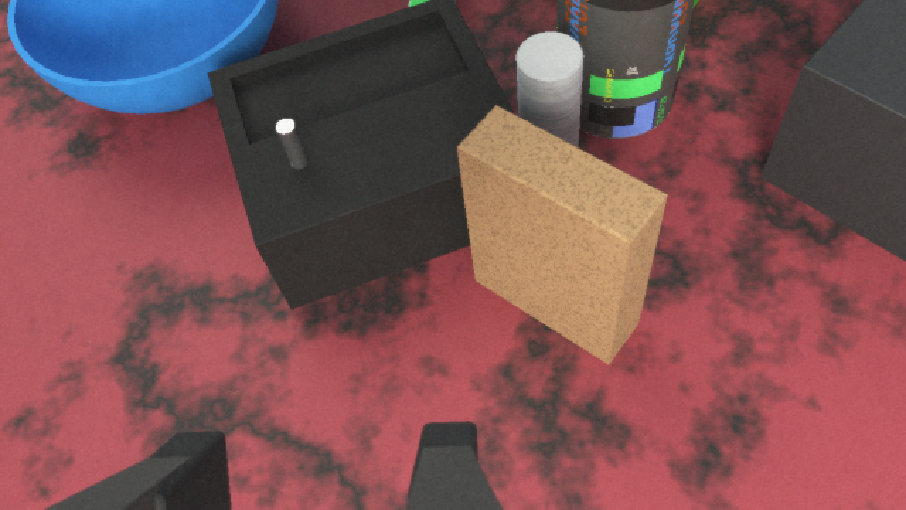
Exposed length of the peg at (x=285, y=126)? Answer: 21mm
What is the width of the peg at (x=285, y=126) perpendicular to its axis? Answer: 7mm
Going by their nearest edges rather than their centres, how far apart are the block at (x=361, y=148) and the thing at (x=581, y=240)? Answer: 6mm
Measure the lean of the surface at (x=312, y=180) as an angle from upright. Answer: 90°
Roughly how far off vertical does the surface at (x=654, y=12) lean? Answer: 0°
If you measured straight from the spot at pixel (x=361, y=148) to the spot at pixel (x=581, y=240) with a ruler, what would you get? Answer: 100mm
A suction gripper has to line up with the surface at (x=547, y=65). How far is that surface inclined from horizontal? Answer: 0°
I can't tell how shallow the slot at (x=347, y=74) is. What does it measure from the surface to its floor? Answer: 6mm
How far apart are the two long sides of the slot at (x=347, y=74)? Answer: 37mm
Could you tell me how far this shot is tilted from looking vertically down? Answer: 31°
